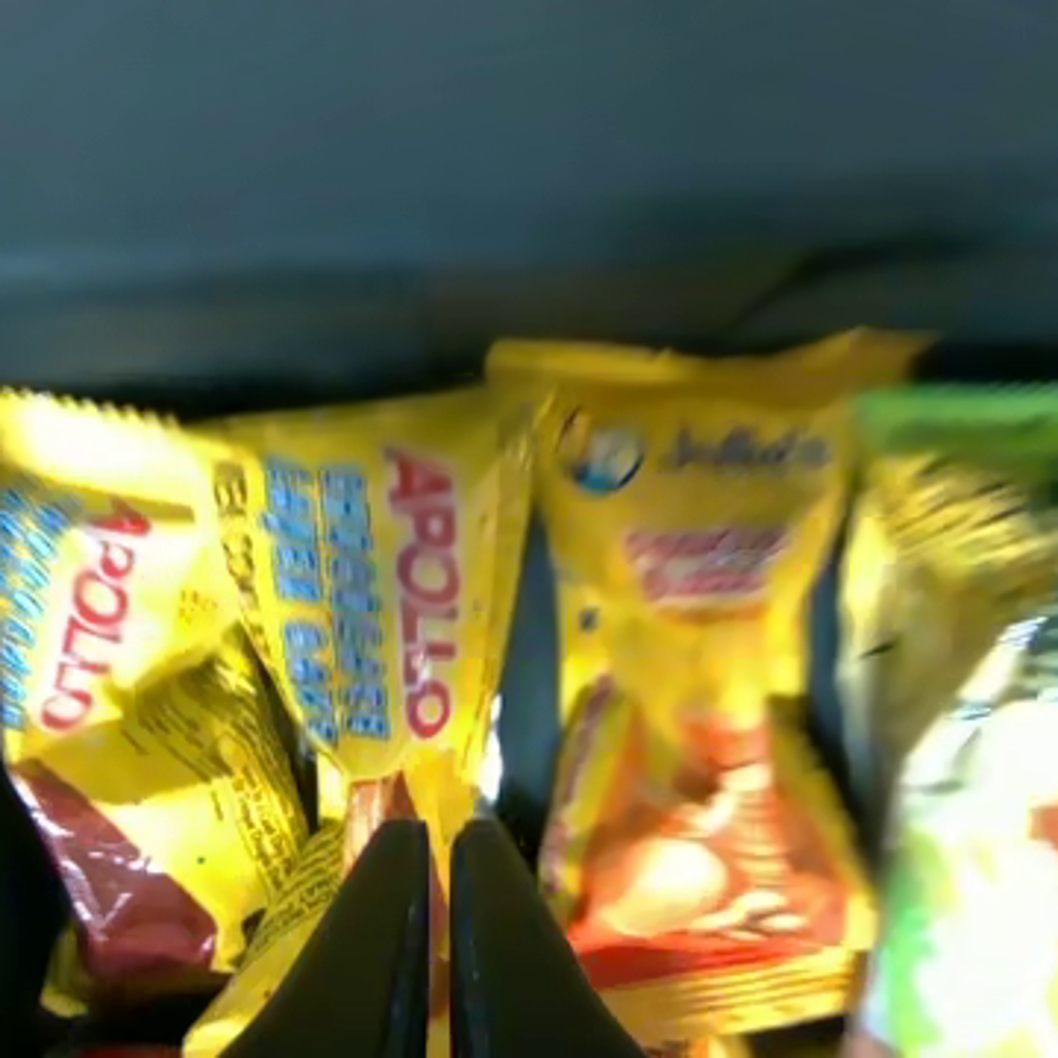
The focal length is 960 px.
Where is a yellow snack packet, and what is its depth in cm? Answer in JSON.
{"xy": [136, 709], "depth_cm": 13.1}
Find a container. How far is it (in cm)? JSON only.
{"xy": [195, 207], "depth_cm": 9.4}
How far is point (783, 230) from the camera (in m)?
0.095
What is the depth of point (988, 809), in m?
0.124
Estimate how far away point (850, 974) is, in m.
0.137
